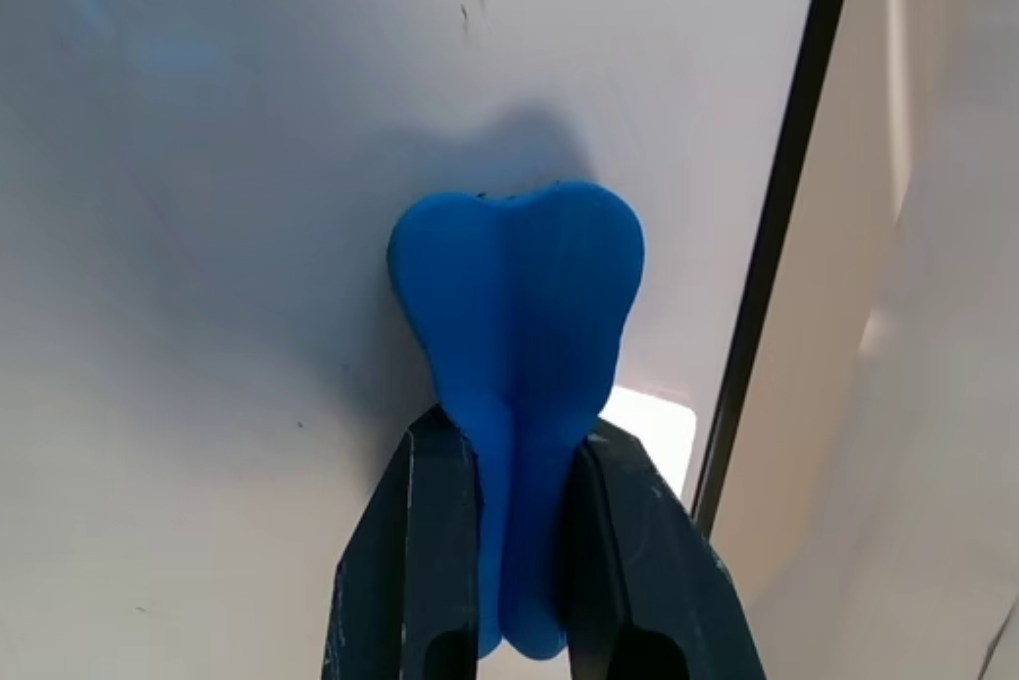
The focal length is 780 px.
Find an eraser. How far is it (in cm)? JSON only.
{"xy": [516, 330], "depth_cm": 10.4}
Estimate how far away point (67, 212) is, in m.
0.12
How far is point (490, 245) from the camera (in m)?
0.10
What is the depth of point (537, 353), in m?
0.10
